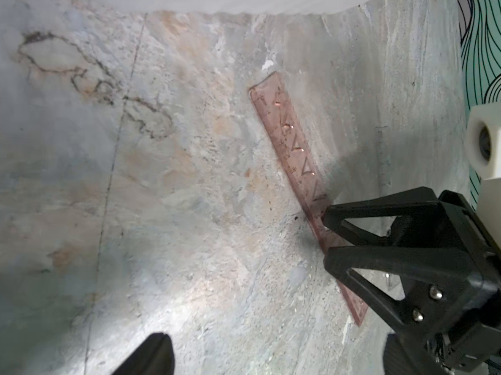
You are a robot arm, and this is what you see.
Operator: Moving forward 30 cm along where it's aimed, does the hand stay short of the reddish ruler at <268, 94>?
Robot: Nope
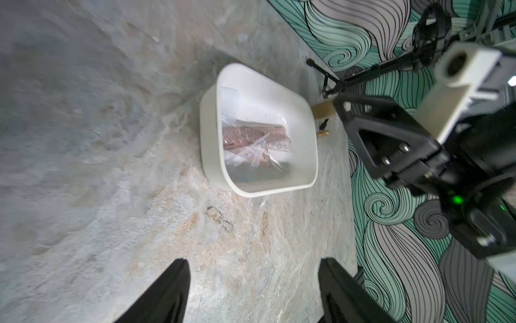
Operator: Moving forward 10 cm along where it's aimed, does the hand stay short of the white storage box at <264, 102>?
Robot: Yep
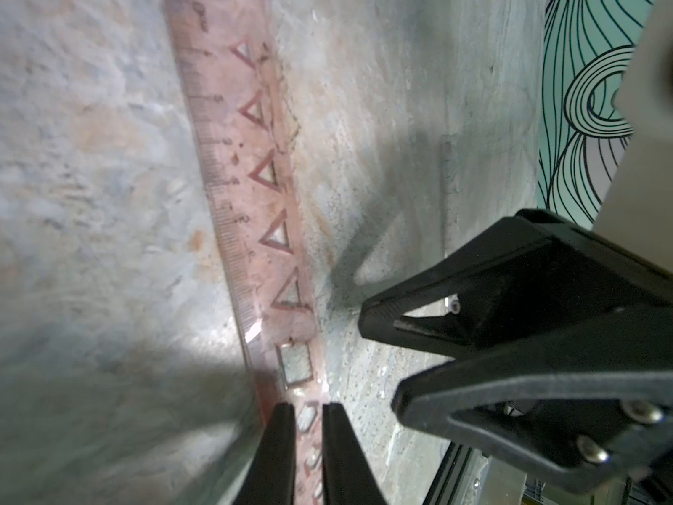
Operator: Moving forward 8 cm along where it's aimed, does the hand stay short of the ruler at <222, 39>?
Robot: Nope
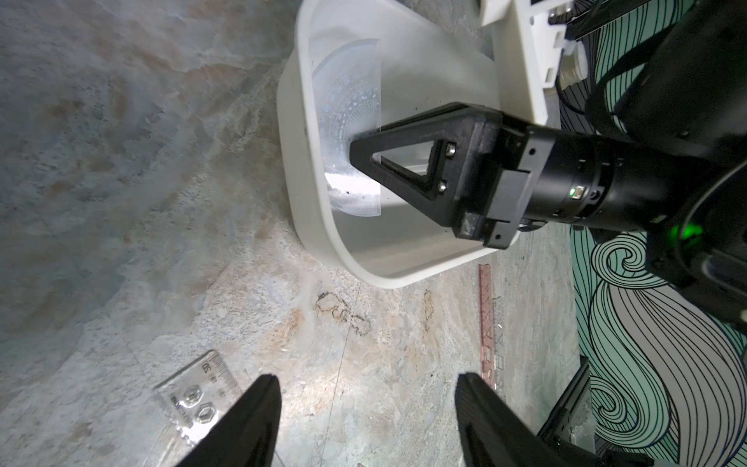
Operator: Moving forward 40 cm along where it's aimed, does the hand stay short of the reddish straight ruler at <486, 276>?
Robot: Nope
